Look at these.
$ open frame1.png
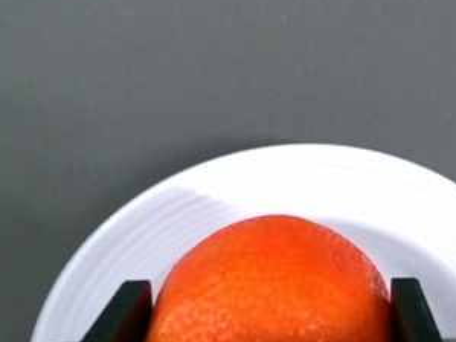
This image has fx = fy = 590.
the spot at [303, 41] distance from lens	24.1 centimeters
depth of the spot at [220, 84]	24.9 centimeters
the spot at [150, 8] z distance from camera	24.5 centimeters
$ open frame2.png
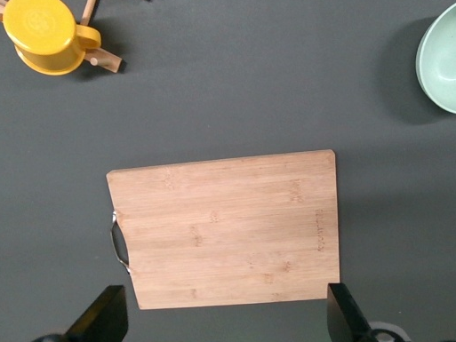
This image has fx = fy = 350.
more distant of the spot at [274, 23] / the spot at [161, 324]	The spot at [161, 324]
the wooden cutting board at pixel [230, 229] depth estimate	51.9 centimeters
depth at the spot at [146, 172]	50.9 centimeters
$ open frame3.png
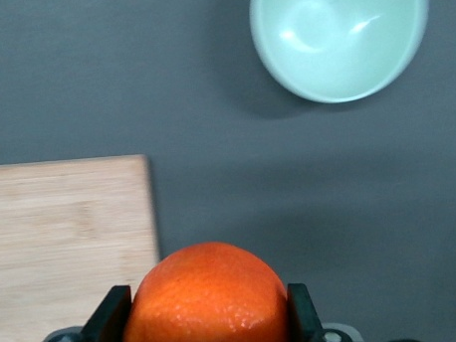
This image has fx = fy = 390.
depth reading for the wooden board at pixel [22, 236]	34.0 centimeters
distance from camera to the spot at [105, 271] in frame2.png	57.8 centimeters
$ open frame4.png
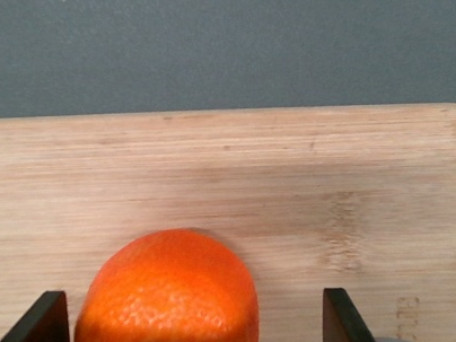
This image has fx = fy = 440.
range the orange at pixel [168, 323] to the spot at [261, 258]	6.4 centimeters
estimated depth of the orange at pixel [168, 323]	14.0 centimeters
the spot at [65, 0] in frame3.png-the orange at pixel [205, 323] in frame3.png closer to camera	The orange at pixel [205, 323] in frame3.png
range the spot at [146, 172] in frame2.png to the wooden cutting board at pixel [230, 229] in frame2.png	14.9 centimeters
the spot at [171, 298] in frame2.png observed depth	56.5 centimeters
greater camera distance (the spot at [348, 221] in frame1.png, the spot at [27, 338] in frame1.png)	The spot at [27, 338] in frame1.png
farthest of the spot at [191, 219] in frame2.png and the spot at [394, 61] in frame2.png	The spot at [191, 219] in frame2.png
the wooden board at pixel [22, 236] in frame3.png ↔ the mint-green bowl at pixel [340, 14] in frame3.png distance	34.2 centimeters
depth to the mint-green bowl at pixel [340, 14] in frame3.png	33.7 centimeters
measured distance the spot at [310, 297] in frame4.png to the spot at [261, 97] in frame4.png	9.2 centimeters
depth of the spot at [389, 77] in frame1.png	24.0 centimeters
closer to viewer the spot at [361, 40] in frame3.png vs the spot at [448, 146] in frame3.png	The spot at [361, 40] in frame3.png
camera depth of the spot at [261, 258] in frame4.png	19.4 centimeters
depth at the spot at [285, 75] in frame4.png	19.1 centimeters
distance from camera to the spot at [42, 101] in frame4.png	19.0 centimeters
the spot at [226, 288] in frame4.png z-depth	15.3 centimeters
